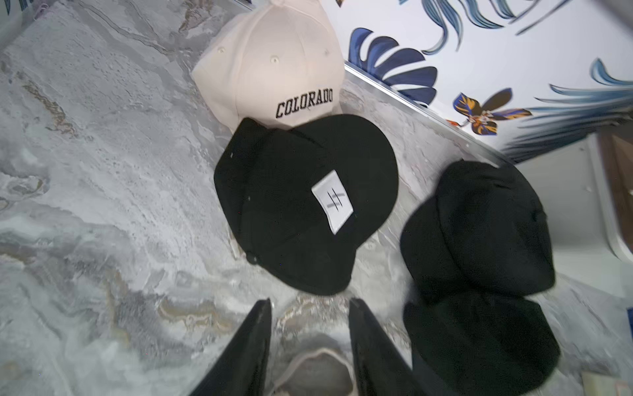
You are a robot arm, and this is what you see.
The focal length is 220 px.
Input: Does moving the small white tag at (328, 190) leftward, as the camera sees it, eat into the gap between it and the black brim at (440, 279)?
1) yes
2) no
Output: 2) no
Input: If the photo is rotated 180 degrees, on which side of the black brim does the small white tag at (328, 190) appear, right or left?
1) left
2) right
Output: 2) right
